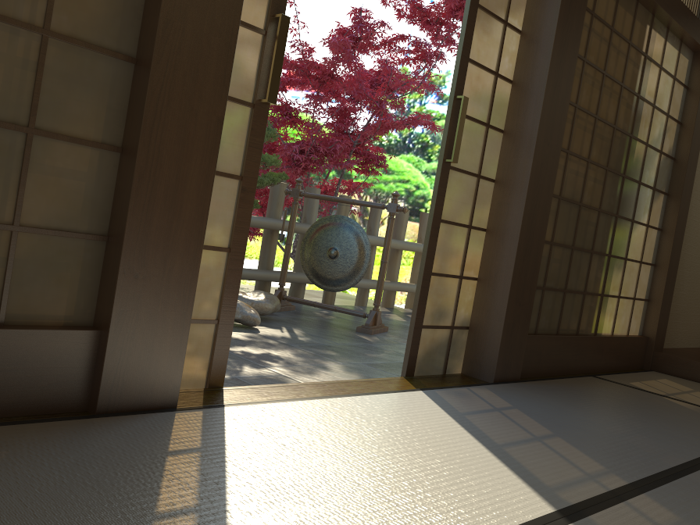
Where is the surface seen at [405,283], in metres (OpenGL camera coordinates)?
(0.56, -0.22, -7.10)

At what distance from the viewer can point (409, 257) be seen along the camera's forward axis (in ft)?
34.4

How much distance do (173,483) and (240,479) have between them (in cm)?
16

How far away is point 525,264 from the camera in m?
3.43

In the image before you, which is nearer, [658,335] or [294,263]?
[658,335]

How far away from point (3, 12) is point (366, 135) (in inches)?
223

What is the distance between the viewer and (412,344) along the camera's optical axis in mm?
3183

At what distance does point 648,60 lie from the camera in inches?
170

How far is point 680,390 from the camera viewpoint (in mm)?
4156

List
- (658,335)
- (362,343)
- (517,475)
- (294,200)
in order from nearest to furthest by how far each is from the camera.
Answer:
(517,475) < (362,343) < (658,335) < (294,200)

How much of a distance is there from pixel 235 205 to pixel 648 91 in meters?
3.17

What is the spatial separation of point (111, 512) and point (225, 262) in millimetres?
1147

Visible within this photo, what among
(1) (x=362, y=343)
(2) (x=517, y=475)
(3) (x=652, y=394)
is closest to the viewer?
(2) (x=517, y=475)

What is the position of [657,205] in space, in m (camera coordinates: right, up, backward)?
(2.10, 0.39, -4.77)

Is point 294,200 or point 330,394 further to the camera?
point 294,200

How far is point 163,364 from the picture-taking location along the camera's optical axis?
2.02 meters

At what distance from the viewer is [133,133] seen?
1.87 meters

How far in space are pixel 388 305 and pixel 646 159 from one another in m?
3.22

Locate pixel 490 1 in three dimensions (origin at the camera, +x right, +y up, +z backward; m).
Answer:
(0.66, 1.22, -3.23)

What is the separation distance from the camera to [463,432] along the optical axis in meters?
2.35

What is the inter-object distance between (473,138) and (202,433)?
2.02 meters

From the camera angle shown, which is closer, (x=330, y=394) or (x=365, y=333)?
(x=330, y=394)

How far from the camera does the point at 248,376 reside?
121 inches
